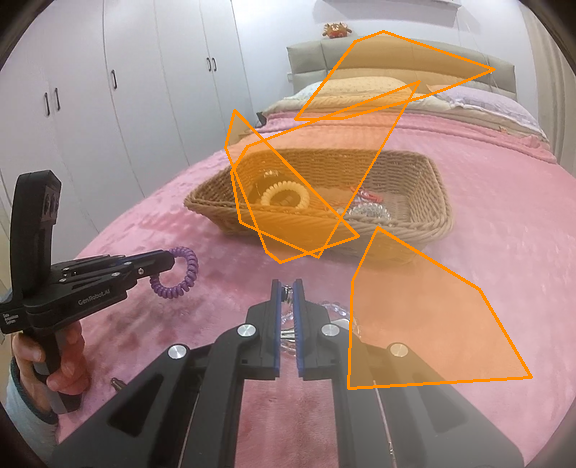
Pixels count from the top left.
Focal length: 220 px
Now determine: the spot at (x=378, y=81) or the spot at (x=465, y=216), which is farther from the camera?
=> The spot at (x=378, y=81)
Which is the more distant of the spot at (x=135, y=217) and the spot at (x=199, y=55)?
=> The spot at (x=199, y=55)
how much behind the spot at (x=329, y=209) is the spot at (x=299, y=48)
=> 99.7 cm
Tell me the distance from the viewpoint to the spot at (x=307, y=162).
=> 33.3 cm
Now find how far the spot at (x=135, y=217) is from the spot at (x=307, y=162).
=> 37.6 cm
